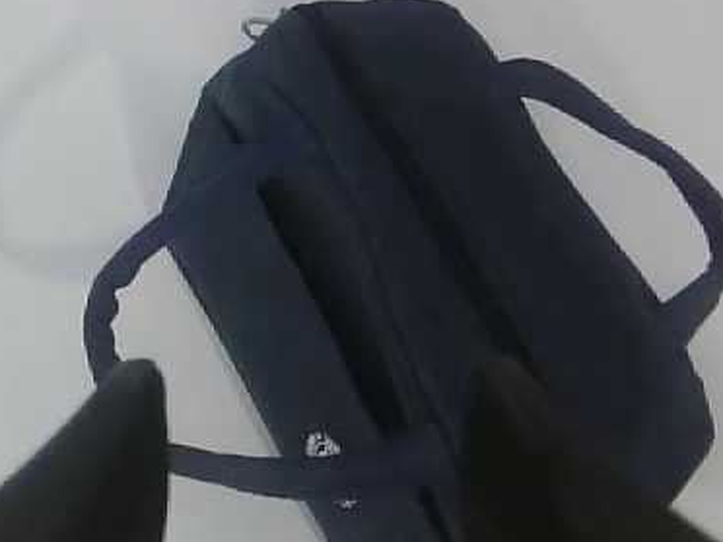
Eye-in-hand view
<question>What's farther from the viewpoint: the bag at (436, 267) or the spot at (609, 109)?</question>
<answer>spot at (609, 109)</answer>
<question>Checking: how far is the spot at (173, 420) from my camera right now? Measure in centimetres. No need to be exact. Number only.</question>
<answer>43</answer>
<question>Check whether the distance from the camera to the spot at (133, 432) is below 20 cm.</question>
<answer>Yes</answer>
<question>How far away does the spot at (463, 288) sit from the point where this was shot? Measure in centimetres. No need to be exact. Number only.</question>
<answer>28</answer>
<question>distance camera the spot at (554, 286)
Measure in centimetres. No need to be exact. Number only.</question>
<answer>29</answer>
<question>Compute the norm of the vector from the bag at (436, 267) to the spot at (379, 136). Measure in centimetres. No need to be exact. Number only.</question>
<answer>4</answer>
